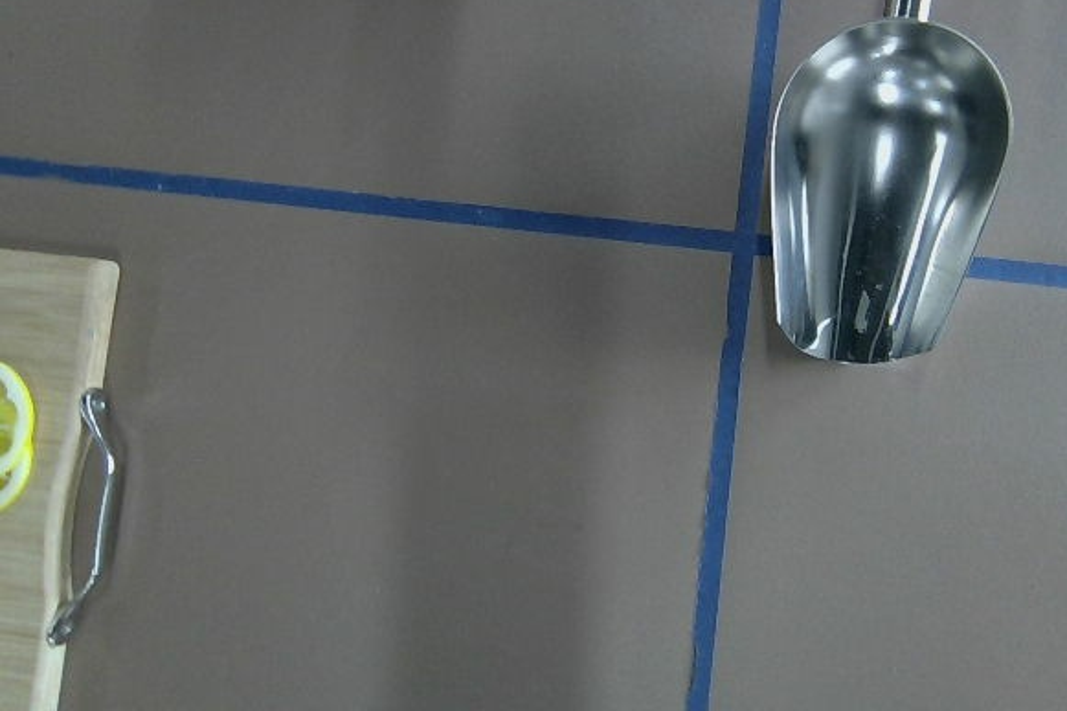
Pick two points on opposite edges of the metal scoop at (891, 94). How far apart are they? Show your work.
Physical size ≈ 8.9 cm
Opposite edges: (799, 70), (1010, 125)
Size in the image = √((1010 − 799)² + (125 − 70)²) = 218 px
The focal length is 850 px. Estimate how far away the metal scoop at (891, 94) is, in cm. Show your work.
Depth = focal length × physical size ÷ size in the image = 850 × 8.9 ÷ 218 = 34.7 cm
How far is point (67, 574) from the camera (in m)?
0.403
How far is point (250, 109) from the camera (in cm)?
42.3
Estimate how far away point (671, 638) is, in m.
0.385
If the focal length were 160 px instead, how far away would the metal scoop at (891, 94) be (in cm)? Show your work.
Depth = focal length × physical size ÷ size in the image = 160 × 8.9 ÷ 218 = 6.5 cm
